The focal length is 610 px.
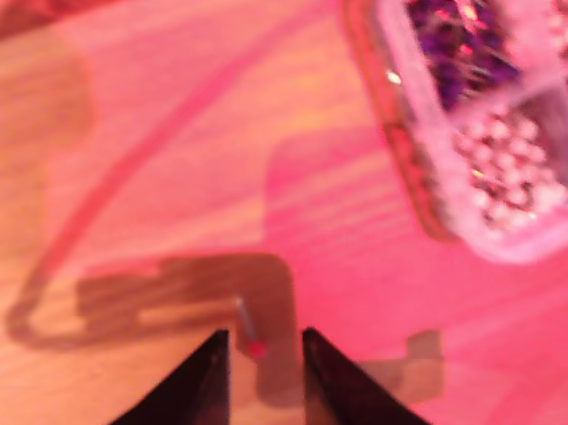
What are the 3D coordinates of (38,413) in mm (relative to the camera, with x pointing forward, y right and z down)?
(134, -55, 45)

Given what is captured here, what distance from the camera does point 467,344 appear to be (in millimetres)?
151

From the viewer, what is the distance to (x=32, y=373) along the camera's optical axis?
0.132 meters

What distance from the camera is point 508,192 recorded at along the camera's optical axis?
13.4 cm

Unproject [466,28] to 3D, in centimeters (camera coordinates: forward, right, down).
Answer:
(12.4, 3.6, -3.6)

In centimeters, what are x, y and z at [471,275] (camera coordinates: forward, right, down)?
(14.7, 4.4, 1.5)

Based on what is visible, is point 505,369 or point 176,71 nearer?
point 176,71

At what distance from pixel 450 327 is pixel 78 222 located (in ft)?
0.295

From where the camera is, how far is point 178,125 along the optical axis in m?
0.127

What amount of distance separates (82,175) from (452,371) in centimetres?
9.9

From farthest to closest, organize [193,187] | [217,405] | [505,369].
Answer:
1. [505,369]
2. [193,187]
3. [217,405]

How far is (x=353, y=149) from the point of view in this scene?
0.445 ft

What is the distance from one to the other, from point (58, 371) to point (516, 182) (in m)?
0.108

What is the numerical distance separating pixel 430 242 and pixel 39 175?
8.8cm

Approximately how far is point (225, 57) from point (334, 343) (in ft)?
0.230

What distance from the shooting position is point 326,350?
0.390 ft

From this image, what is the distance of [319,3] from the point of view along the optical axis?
128 mm

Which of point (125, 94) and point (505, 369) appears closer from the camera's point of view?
point (125, 94)

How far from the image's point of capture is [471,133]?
0.129m

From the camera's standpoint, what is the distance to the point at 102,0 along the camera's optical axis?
0.120m

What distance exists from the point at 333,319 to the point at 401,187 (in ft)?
0.113

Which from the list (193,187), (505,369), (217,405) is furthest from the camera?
(505,369)
